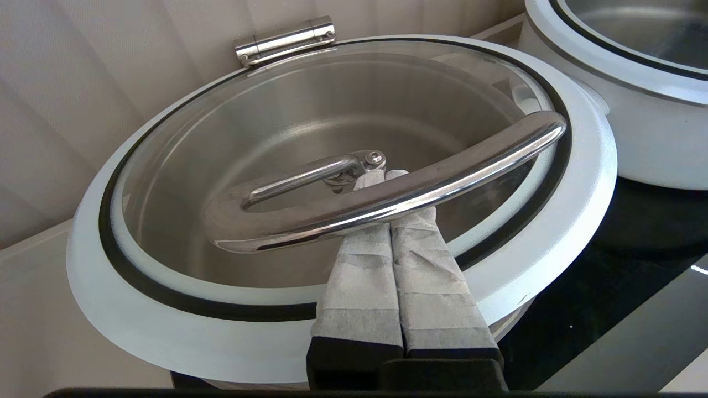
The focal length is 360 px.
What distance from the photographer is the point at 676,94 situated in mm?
285

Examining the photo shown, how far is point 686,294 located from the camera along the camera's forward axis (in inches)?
12.70

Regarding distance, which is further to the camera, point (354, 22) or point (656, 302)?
point (354, 22)

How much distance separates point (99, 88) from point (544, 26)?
46.5 cm

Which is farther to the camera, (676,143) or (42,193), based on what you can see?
(42,193)

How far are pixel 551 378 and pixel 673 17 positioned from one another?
49.4 centimetres

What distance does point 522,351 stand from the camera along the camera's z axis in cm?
30.5

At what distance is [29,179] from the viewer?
1.301 ft

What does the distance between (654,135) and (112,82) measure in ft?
1.75

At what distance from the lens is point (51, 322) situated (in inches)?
14.06

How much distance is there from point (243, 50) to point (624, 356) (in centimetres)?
46.7

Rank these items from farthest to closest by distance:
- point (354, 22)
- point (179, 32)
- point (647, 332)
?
point (354, 22), point (179, 32), point (647, 332)

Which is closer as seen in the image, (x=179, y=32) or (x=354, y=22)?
(x=179, y=32)

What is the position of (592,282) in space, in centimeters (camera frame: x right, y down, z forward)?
(22.2, 7.2, 33.7)

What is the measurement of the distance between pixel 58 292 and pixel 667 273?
1.975 feet

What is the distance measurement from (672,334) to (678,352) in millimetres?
15

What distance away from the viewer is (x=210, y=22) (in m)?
0.38

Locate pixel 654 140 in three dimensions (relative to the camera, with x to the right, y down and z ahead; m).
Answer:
(0.275, -0.060, 0.332)

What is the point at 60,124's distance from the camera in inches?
14.87

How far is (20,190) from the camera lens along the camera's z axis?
0.40 m

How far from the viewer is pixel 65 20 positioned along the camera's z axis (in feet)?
1.08

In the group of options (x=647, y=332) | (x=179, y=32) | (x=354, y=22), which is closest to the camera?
(x=647, y=332)

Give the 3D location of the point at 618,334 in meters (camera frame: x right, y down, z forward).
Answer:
(0.225, 0.110, 0.307)
